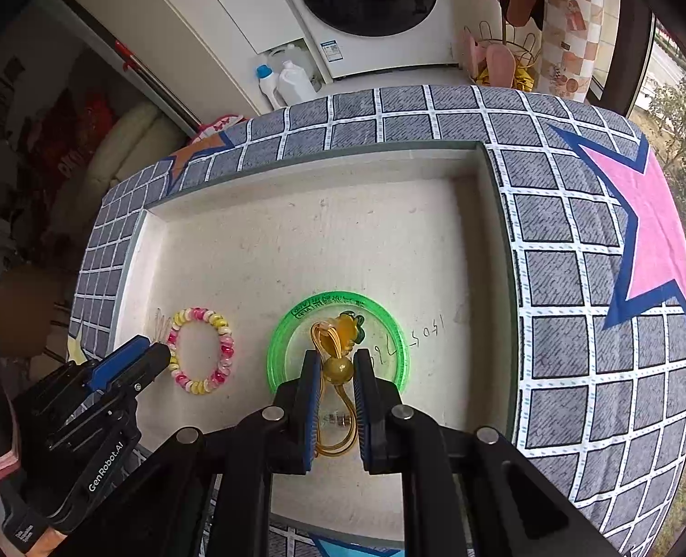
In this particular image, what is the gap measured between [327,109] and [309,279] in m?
0.158

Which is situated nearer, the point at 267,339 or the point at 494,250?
the point at 494,250

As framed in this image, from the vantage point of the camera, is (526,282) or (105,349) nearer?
(526,282)

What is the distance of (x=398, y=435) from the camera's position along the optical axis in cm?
6.8

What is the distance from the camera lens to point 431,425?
6.7cm

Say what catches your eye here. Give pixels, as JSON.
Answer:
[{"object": "green bangle", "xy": [390, 317]}, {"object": "bracelet", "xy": [225, 342]}, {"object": "yellow hair tie", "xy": [339, 370]}]

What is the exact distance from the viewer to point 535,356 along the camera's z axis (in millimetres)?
121

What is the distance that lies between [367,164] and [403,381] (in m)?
0.127

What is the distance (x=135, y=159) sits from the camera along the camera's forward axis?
823mm

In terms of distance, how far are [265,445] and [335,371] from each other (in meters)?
0.060

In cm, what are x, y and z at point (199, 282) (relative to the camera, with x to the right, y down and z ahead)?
(-11.4, 0.3, 20.2)

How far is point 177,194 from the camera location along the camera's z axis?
0.207 metres

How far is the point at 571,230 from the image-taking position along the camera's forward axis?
0.429ft

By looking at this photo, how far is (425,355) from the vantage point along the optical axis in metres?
0.138

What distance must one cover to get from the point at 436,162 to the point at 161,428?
0.939 ft

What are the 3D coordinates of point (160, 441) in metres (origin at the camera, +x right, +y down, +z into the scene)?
(-0.154, 0.137, 0.171)

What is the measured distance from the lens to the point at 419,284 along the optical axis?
5.93 inches

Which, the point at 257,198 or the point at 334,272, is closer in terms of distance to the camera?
the point at 334,272
